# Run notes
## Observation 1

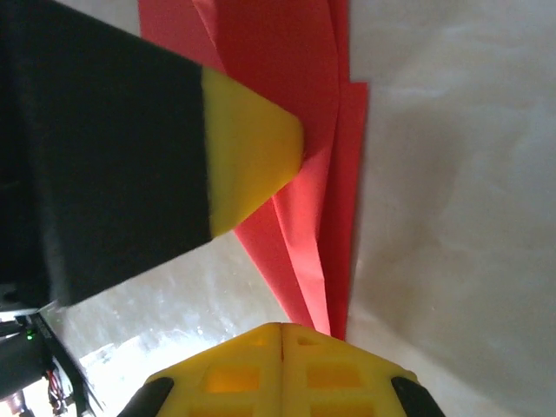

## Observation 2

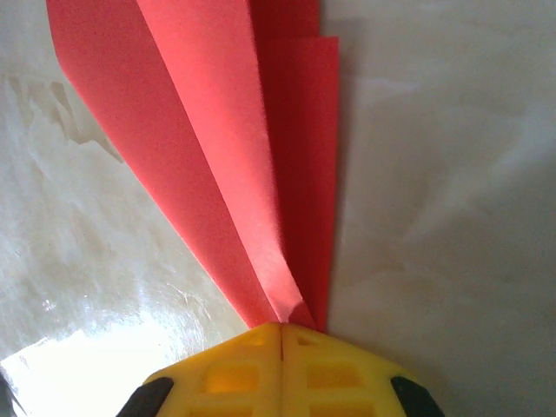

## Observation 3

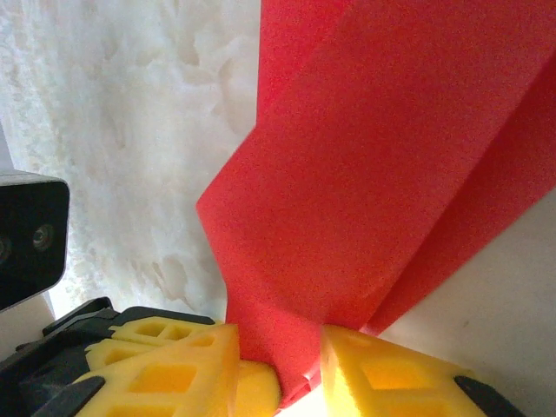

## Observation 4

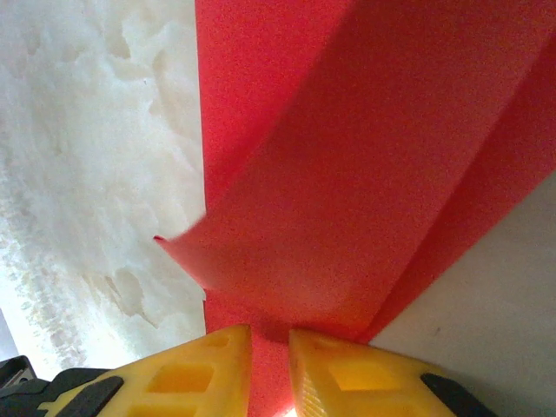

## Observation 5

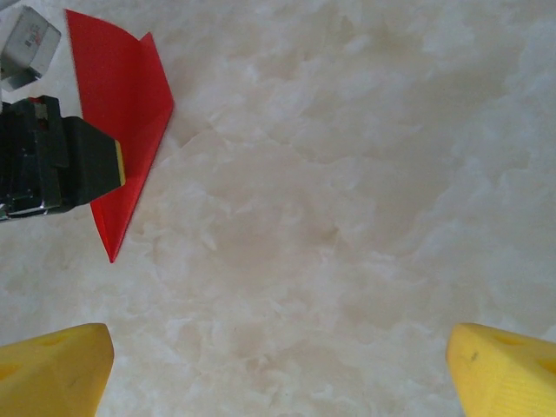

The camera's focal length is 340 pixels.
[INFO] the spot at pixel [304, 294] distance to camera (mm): 204
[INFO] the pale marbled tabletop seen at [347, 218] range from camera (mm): 205
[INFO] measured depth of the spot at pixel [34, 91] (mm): 382
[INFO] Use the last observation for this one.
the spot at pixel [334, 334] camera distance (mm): 192
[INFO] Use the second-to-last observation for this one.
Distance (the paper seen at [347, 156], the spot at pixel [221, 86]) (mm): 36
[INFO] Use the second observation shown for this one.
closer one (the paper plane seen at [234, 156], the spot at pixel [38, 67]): paper plane seen at [234, 156]
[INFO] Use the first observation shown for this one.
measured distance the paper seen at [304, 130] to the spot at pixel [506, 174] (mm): 51
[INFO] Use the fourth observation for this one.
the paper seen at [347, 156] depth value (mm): 63
